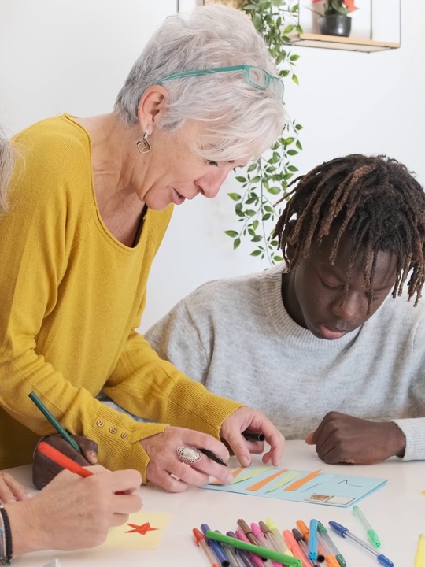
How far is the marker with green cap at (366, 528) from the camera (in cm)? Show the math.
Edges: (353, 505), (379, 548)
Actual size parallel to the image plane ~ 6.5 cm
Size in pixels = sqrt((379 - 353)**2 + (548 - 505)**2) = 50 px
Focal length ~ 900 px
Depth = focal length * actual size / size in pixels = 900 * 6.5 / 50 = 117.0 cm
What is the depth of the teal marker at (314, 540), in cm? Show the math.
Edges: (313, 519), (313, 561)
Actual size parallel to the image plane ~ 5.2 cm
Size in pixels = 561 - 519 = 42 px
Depth = focal length * actual size / size in pixels = 900 * 5.2 / 42 = 111.4 cm
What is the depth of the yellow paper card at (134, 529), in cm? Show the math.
Edges: (100, 546), (168, 515)
Actual size parallel to the image plane ~ 9.6 cm
Size in pixels = sqrt((168 - 100)**2 + (546 - 515)**2) = 75 px
Depth = focal length * actual size / size in pixels = 900 * 9.6 / 75 = 115.2 cm
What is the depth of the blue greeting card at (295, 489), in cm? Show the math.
Edges: (204, 487), (387, 480)
Actual size parallel to the image plane ~ 28.0 cm
Size in pixels = sqrt((387 - 204)**2 + (487 - 480)**2) = 183 px
Depth = focal length * actual size / size in pixels = 900 * 28.0 / 183 = 137.7 cm
